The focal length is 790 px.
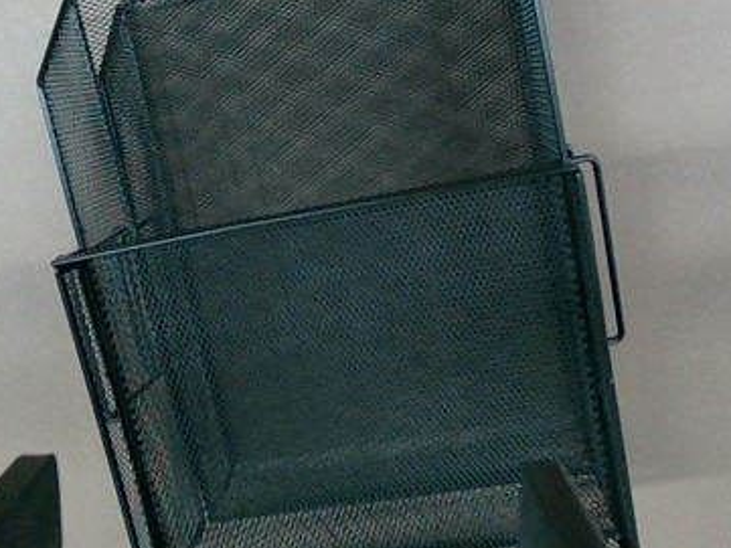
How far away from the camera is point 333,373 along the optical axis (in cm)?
53.2

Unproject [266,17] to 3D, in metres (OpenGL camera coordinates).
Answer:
(-0.062, 0.161, -0.475)

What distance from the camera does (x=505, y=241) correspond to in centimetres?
49.9

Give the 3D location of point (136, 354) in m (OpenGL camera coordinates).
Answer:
(-0.126, -0.044, -0.437)

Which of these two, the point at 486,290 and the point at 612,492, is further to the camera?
the point at 486,290

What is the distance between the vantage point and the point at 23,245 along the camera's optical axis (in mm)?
531

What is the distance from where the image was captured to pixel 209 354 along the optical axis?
21.04 inches

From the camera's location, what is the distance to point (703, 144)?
47.7 cm

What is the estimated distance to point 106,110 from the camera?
0.435 metres

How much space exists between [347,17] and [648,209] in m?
0.223

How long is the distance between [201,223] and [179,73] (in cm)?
9.8

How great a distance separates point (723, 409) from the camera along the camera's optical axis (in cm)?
52.0

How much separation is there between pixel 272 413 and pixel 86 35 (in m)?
0.273

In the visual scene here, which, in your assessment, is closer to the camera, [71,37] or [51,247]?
[71,37]

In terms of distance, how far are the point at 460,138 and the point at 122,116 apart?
0.680 feet

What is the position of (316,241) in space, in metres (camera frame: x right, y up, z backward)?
(-0.032, 0.022, -0.510)

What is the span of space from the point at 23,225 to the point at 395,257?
0.254m

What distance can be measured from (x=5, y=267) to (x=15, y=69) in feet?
0.447

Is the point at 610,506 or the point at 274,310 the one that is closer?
the point at 610,506

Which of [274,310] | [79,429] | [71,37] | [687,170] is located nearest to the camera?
[71,37]

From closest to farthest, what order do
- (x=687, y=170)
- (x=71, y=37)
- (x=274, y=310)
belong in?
(x=71, y=37) → (x=687, y=170) → (x=274, y=310)

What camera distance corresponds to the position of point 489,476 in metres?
0.520

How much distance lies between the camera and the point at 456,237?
501mm
